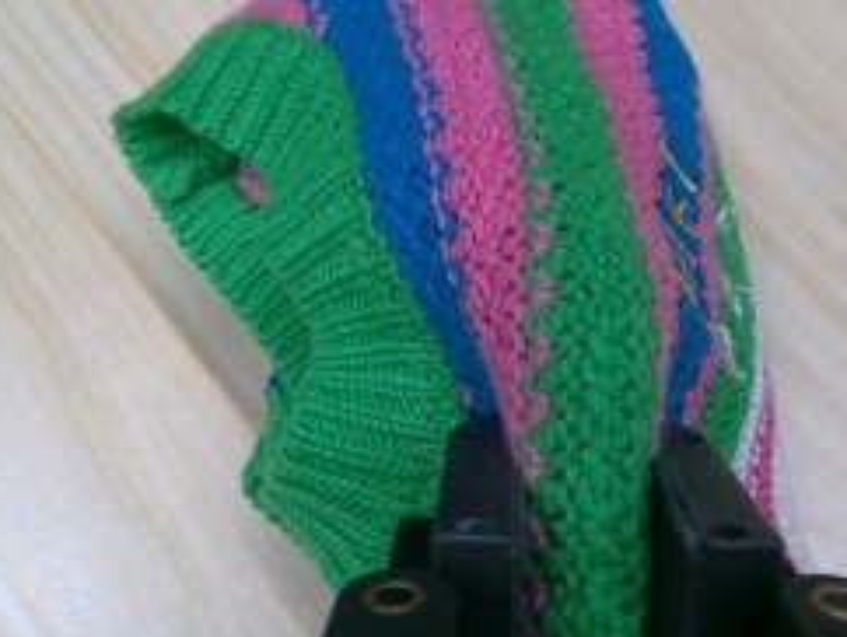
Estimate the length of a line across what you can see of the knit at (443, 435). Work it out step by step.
Physical size ~ 9.0 cm
Edge pixels: (247, 491), (753, 348)
Size in the image = sqrt((753 - 247)**2 + (491 - 348)**2) = 526 px
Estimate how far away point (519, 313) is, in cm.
9.3
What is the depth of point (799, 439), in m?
0.162
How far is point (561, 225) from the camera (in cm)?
9.6
